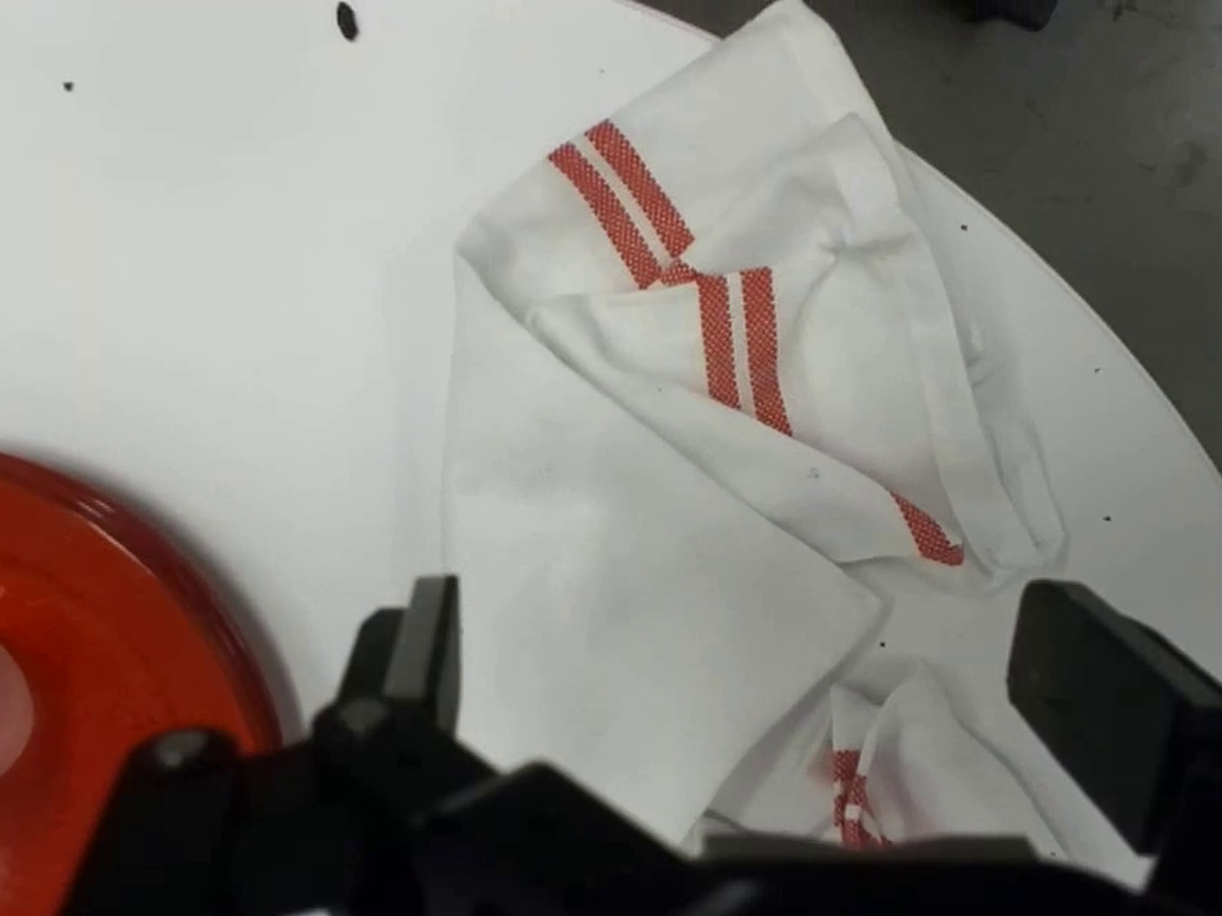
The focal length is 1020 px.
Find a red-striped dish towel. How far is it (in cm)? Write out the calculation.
Location: (723, 433)
Endpoints: (516, 182), (833, 666)
Apparent size = √((833 − 516)² + (666 − 182)²) = 579 px
True size ≈ 20.5 cm
Distance from the camera = focal length × true size ÷ apparent size = 1020 × 20.5 ÷ 579 = 36.1 cm
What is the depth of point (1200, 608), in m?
0.351
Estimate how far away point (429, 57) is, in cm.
34.1
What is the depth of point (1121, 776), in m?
0.134
